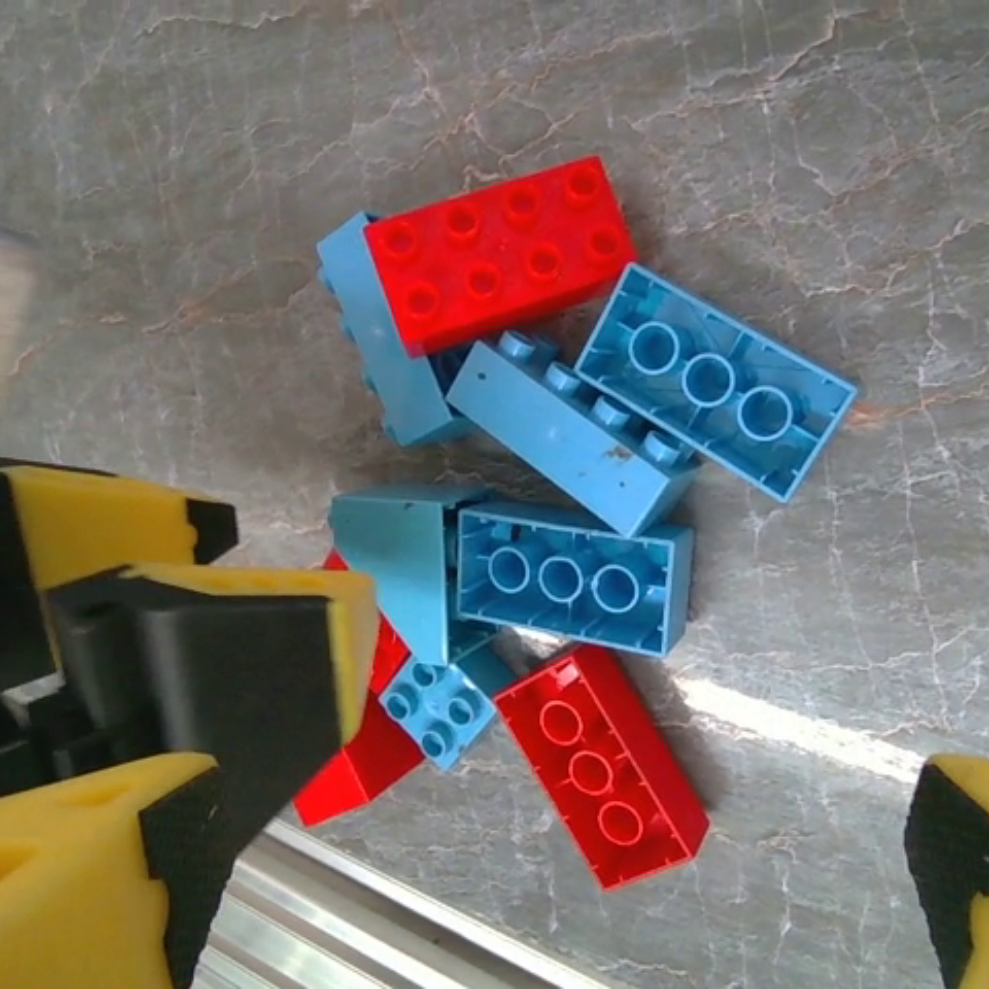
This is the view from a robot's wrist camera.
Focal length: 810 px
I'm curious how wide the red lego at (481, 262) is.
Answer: Maybe 3.3 centimetres.
